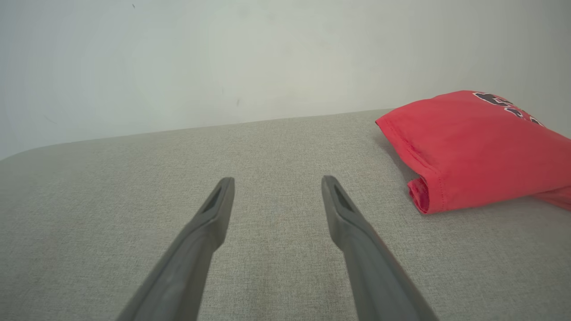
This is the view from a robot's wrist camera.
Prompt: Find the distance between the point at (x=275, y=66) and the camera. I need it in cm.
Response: 53.8 centimeters from the camera.

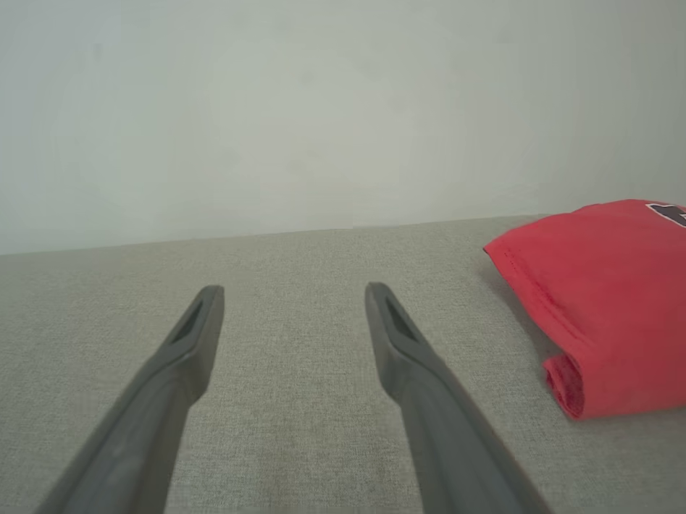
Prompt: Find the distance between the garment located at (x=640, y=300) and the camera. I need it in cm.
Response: 23.1 centimeters from the camera.

